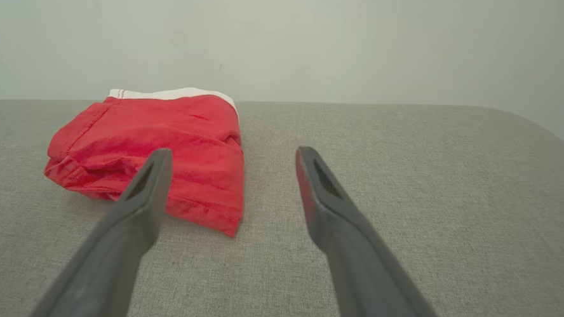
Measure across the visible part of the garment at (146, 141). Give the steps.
Real size ≈ 15.9 cm
Edge pixels: (72, 121), (242, 169)
Size in the image = √((242 − 72)² + (169 − 121)²) = 177 px
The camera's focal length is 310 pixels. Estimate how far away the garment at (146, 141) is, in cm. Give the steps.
Depth = focal length × real size ÷ size in the image = 310 × 15.9 ÷ 177 = 27.8 cm
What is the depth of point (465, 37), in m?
0.563
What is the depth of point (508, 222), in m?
0.242
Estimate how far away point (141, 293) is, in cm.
20.8
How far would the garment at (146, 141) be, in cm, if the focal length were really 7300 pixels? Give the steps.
Depth = focal length × real size ÷ size in the image = 7300 × 15.9 ÷ 177 = 655.8 cm
